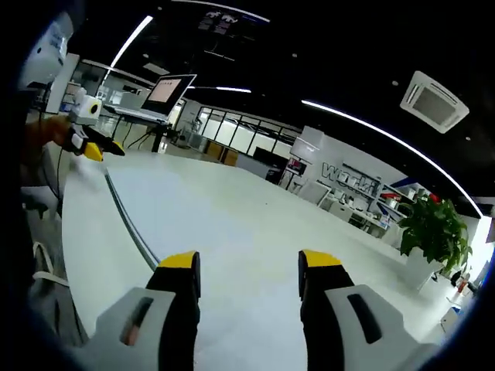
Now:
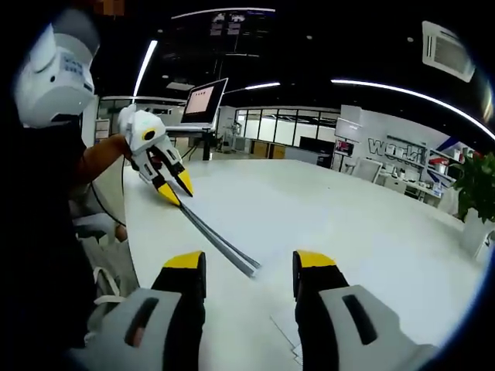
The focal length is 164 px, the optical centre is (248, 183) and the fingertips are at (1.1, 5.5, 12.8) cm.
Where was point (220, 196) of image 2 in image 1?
[153, 192]
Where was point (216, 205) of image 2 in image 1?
[147, 200]
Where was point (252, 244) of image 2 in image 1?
[167, 247]
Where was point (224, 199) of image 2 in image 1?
[157, 196]
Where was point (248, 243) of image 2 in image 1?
[164, 245]
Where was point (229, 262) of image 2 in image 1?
[143, 260]
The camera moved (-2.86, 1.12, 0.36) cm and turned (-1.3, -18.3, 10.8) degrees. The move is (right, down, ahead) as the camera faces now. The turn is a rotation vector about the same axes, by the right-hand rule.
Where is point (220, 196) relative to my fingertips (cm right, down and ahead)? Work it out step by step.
Same point in image 1: (153, 192)
Lens distortion: too large to triangulate
Depth ≈ 32.0 cm
Right of the camera ≈ -5.6 cm
Down from the camera ≈ 2.7 cm
From the fingertips = (right, down, depth) − fingertips = (-5.6, 2.7, 32.0) − (1.1, 5.5, 12.8) = (-6.7, -2.8, 19.2) cm
Between the fingers? no
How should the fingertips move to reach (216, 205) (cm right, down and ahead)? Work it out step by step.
Same point in image 1: (147, 200)
Lens distortion: too large to triangulate
Depth ≈ 27.8 cm
Right of the camera = (x − centre x) × depth / focal length = (216 − 248) × 27.8 / 164 = -5.4 cm
Down from the camera = (y − centre y) × depth / focal length = (205 − 183) × 27.8 / 164 = 3.7 cm
From the fingertips = (right, down, depth) − fingertips = (-5.4, 3.7, 27.8) − (1.1, 5.5, 12.8) = (-6.5, -1.8, 15.0) cm
Between the fingers? no
